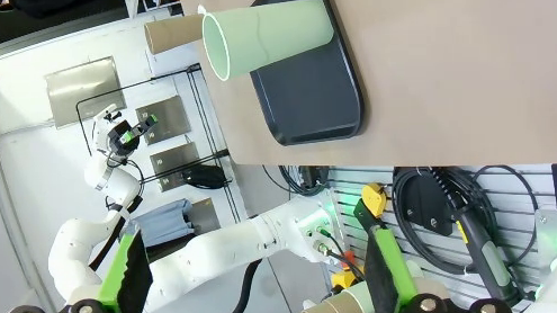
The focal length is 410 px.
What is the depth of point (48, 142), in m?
3.796
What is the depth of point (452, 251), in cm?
63.8
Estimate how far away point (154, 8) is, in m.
3.697
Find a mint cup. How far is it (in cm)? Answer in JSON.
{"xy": [244, 39], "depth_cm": 47.1}
